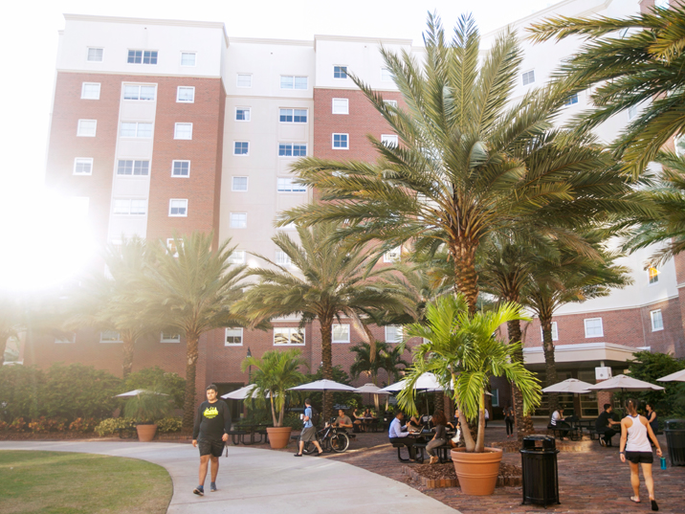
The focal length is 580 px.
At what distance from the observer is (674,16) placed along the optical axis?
24.6ft

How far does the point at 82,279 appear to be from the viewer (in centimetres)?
3335

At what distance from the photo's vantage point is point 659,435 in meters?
21.6

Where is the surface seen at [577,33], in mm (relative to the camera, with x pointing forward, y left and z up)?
(9119, -3791, 3614)

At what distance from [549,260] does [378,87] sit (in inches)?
1136

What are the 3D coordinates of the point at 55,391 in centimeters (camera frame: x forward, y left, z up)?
(2857, 1364, -638)

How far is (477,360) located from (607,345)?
24.6 meters

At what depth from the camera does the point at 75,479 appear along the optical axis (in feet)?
39.8

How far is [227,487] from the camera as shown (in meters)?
10.9

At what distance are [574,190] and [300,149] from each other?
109 ft

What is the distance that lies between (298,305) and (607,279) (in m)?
12.3

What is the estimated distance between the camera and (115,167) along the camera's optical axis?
40.7 m

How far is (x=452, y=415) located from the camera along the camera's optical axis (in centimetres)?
2792

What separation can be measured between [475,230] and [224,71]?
3626 centimetres

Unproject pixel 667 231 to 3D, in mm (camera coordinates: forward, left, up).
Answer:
(15195, -8824, 703)

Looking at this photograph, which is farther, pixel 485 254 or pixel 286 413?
pixel 286 413

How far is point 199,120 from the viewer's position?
4180 cm

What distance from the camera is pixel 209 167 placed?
40925 mm

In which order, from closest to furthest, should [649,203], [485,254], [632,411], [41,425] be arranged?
[632,411]
[649,203]
[485,254]
[41,425]

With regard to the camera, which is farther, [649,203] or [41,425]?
[41,425]

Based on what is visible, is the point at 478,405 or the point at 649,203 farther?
the point at 649,203

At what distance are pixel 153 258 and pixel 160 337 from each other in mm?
6441

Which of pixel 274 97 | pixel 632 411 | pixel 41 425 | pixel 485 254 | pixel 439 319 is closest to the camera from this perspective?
pixel 632 411
